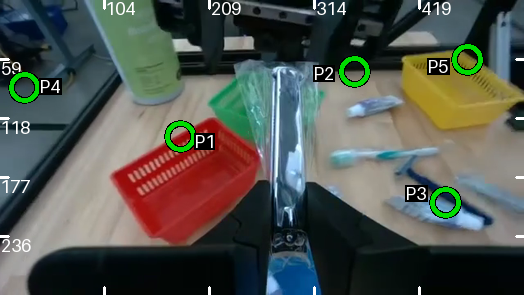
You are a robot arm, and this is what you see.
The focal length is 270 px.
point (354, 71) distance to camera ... 55 cm
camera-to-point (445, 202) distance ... 33 cm
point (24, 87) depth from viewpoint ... 221 cm
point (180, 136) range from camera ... 35 cm
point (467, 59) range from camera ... 47 cm
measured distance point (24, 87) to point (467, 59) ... 297 cm
